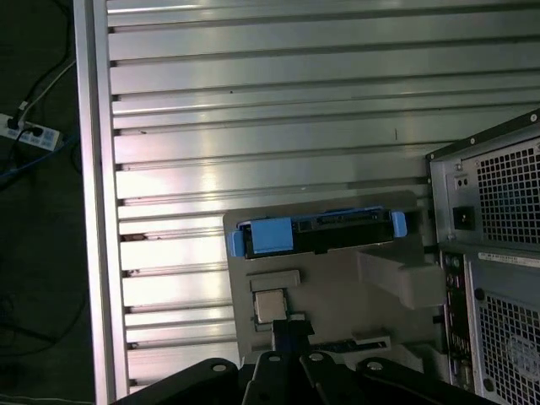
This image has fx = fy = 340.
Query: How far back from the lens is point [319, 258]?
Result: approx. 36.8 centimeters
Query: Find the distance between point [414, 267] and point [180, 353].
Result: approx. 27.0 centimeters
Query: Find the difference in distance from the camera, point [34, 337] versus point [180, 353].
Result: approx. 80.0 centimeters
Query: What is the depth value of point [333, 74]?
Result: approx. 38.8 centimeters
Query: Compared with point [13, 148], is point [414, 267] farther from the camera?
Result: no
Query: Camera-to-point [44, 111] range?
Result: approx. 121.6 centimeters
